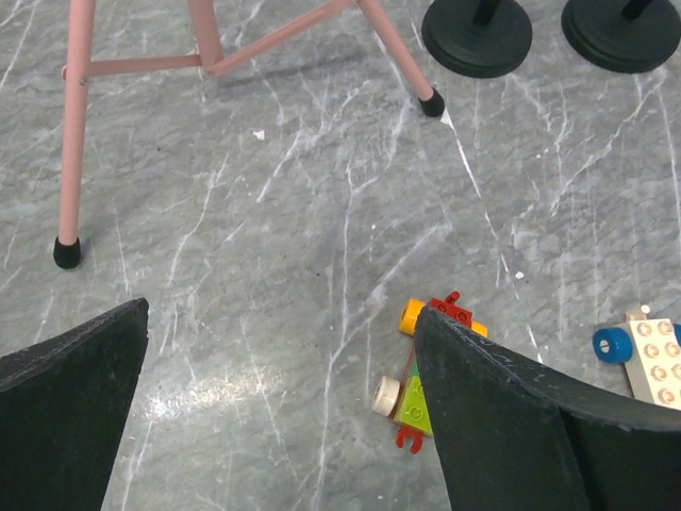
What depth would a depth sensor at the camera report for the spot at pixel (54, 25)? In metres, please. Format: JSON
Answer:
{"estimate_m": 0.445}
What depth would a depth sensor at the camera report for the spot at pixel (522, 308)? In metres, please. Format: JSON
Answer:
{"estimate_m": 0.389}
What depth would a depth sensor at the camera report for the spot at pixel (96, 371)? In metres, please. Format: JSON
Answer:
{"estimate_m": 0.106}
What depth would a depth sensor at the camera report for the spot at pixel (89, 193)? In metres, please. Format: JSON
Answer:
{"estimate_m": 0.386}
What depth would a depth sensor at the camera report for the spot at pixel (313, 431)? In metres, please. Format: JSON
Answer:
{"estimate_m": 0.338}
What depth would a depth sensor at the camera report for the spot at pixel (249, 414)? In metres, please. Format: JSON
Answer:
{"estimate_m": 0.338}
I'd like to know the distance between the spot at pixel (89, 193) and the spot at pixel (313, 431). In metres, please. Format: JSON
Answer:
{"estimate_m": 0.277}
